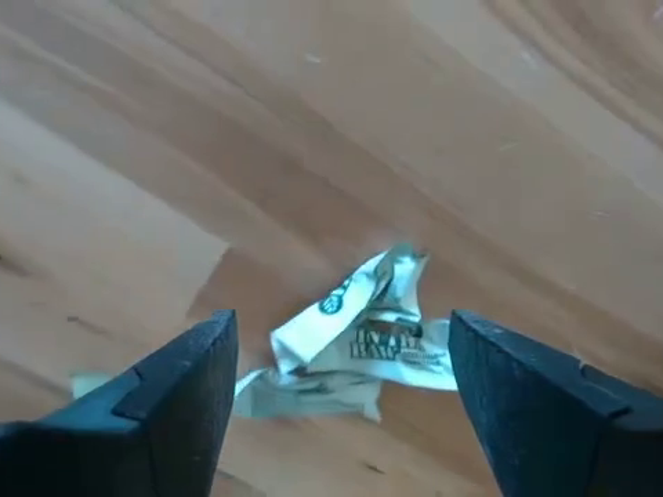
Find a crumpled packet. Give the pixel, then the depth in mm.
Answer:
[369, 332], 150 mm

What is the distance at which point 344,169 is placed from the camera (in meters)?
0.141

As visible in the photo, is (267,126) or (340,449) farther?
(340,449)

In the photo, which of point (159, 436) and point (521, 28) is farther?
point (521, 28)

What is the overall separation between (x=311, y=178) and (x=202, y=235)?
0.041 m

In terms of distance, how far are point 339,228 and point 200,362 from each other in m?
0.078

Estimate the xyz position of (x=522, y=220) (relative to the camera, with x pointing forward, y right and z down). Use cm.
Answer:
(14.6, 6.1, -0.9)

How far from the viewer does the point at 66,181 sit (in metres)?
0.142

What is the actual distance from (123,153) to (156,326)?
0.203ft

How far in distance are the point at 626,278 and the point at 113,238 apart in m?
0.171

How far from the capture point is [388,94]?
0.133 meters

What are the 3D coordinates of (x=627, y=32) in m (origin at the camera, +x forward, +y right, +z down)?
(0.128, 0.082, -0.060)

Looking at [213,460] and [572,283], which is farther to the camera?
[572,283]

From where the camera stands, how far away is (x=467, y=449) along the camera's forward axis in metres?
0.177

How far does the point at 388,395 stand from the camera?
16.9 centimetres

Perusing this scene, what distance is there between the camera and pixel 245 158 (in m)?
0.140

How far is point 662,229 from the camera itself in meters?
0.147

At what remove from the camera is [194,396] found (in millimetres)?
75
